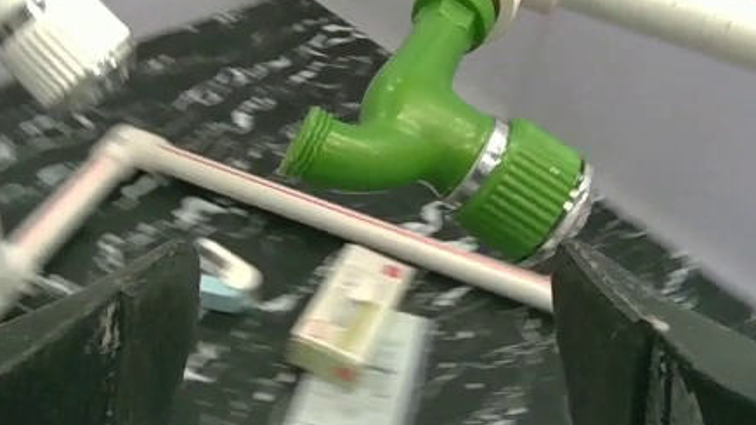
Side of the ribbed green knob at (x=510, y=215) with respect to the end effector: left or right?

right

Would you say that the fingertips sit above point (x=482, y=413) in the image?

yes

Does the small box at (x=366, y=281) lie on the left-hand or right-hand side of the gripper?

left

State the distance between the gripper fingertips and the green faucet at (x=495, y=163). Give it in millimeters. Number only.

68

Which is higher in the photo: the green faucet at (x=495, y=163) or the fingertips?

the green faucet at (x=495, y=163)

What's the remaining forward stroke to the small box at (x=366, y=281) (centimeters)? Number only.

22.8

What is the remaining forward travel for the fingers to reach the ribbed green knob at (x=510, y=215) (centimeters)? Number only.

4.0

